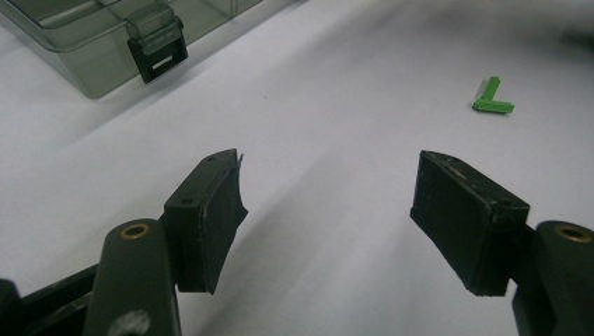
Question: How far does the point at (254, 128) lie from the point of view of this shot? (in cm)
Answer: 15.6

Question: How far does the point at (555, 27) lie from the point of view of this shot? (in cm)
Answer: 25.4

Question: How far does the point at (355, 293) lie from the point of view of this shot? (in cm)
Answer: 12.5

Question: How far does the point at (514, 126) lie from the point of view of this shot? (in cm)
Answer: 18.9

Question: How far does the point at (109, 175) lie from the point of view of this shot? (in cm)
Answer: 13.1

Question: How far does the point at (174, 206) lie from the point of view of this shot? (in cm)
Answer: 6.6

